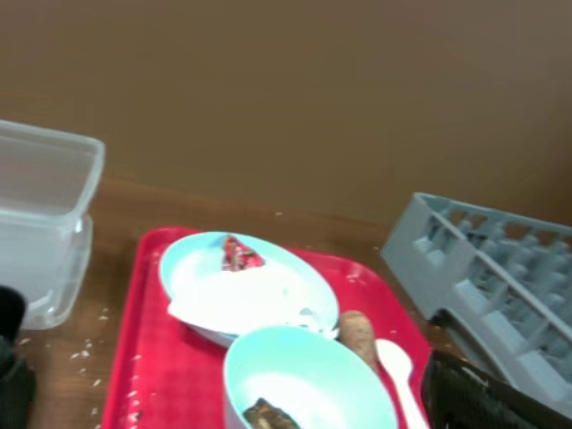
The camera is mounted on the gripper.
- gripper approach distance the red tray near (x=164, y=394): 142mm.
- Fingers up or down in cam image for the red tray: Down.
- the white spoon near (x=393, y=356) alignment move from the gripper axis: 160mm to the right, then 212mm down.
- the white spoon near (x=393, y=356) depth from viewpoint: 391mm.
